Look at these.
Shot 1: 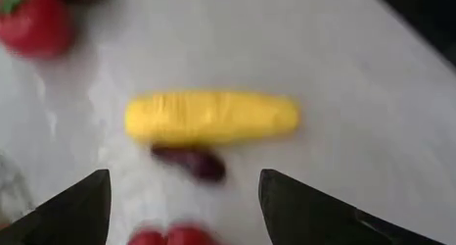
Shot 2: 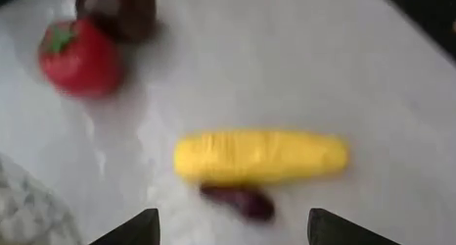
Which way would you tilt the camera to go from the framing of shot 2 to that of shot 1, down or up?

down

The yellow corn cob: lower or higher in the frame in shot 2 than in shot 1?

lower

